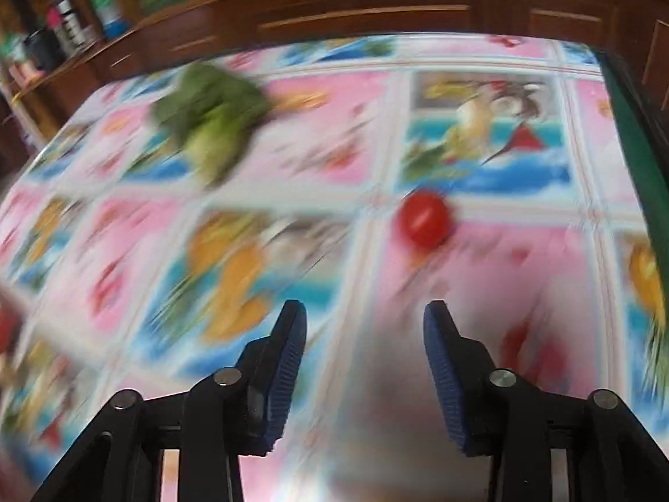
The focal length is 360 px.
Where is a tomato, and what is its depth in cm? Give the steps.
Pixel: (426, 218)
Opposite edges: (405, 197), (446, 239)
Size in pixels = √((446 - 405)² + (239 - 197)²) = 59 px
Physical size ≈ 3.1 cm
Depth = focal length · physical size / size in pixels = 360 · 3.1 / 59 = 18.9 cm
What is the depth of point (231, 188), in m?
0.258
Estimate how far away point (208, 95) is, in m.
0.251
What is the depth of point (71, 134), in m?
0.415
